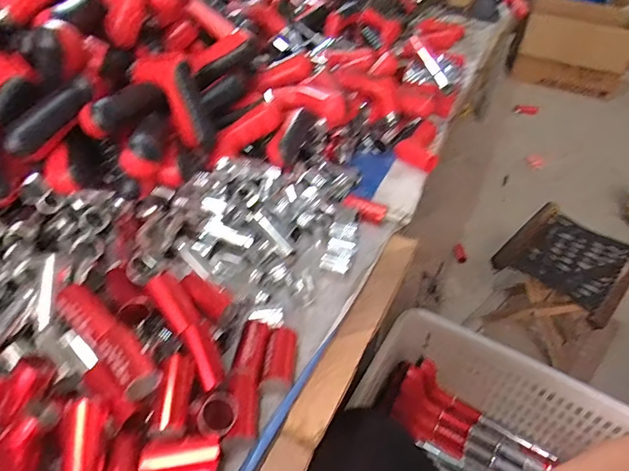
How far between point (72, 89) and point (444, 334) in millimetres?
717

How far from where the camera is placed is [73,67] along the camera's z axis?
469 millimetres

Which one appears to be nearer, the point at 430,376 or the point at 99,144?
the point at 99,144

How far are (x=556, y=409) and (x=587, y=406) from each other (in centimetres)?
5.6

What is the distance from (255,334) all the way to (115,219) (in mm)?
209

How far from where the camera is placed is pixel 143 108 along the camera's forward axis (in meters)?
0.512

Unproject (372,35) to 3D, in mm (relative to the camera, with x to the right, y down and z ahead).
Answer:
(129, -439, 941)

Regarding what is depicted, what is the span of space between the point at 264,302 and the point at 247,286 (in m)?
0.037

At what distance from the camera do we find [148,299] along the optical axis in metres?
0.438

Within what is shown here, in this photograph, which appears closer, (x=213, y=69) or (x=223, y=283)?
(x=223, y=283)

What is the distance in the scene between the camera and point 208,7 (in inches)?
23.58

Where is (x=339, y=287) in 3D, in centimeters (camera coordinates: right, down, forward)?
(3.1, 6.3, 52.1)

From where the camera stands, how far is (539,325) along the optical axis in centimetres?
115.0

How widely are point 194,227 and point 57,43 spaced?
23.7 cm

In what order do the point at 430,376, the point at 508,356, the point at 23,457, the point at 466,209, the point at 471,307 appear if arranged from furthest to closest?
the point at 466,209 → the point at 471,307 → the point at 430,376 → the point at 508,356 → the point at 23,457

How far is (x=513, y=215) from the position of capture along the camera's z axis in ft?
5.423

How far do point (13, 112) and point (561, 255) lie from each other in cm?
102.4

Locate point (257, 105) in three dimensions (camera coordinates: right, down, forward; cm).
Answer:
(-8.3, -19.3, 64.8)

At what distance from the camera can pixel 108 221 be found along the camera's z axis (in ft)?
1.650

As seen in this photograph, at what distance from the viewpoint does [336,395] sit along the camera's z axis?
42.9cm

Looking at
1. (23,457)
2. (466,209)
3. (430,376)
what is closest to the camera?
(23,457)

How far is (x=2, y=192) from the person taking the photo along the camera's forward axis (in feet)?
1.529

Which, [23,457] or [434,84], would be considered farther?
[434,84]
